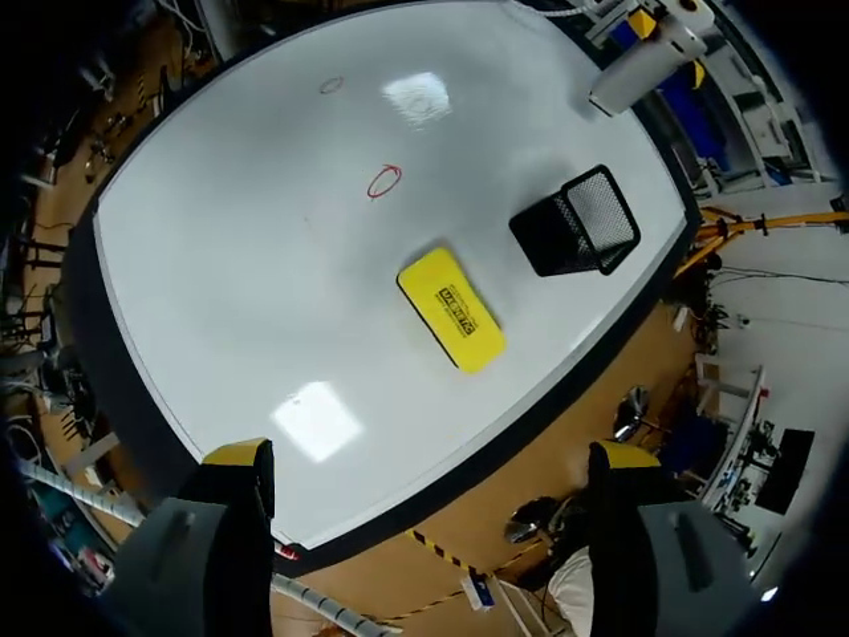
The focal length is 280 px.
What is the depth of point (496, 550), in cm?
125.4
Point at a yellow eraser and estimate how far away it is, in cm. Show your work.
Location: (434, 284)
Edges: (418, 260), (488, 360)
Size in the image = √((488 − 418)² + (360 − 260)²) = 122 px
Physical size ≈ 10.7 cm
Distance = focal length × physical size ÷ size in the image = 280 × 10.7 ÷ 122 = 24.6 cm
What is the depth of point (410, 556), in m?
1.138
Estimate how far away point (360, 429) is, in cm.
25.5
